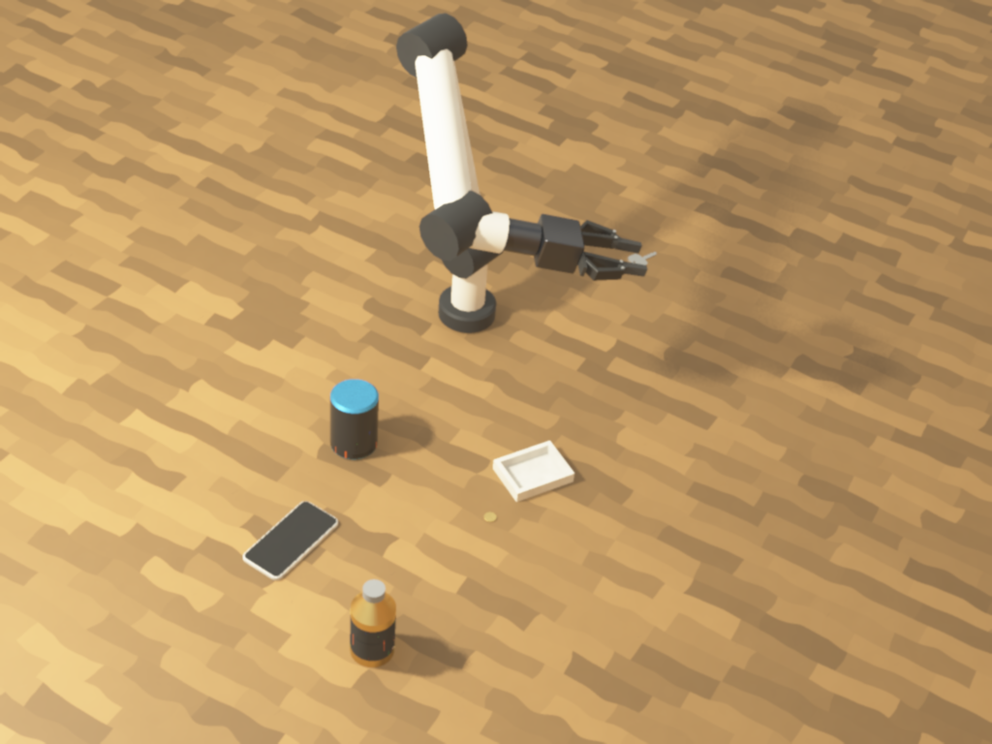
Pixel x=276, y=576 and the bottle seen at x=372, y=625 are 22 cm apart.
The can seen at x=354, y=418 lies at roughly 240 cm from the camera.
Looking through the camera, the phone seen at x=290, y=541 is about 233 cm away.
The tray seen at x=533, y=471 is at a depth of 248 cm.
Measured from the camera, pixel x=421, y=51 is 241 cm away.
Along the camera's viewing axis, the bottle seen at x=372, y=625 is 213 cm out.
